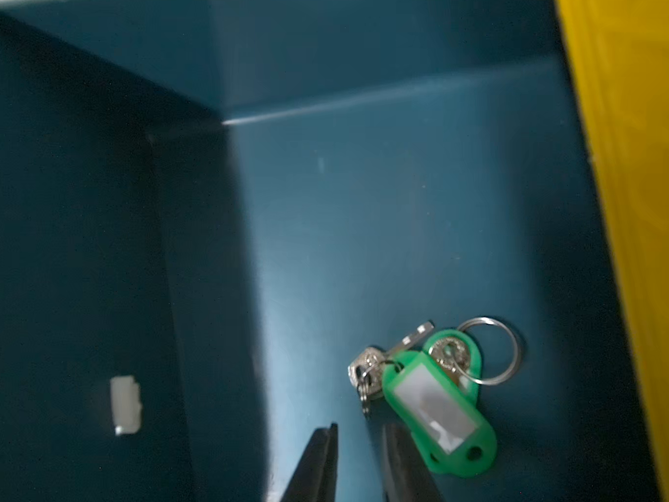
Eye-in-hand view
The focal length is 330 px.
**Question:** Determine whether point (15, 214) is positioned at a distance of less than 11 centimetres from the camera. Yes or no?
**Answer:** Yes

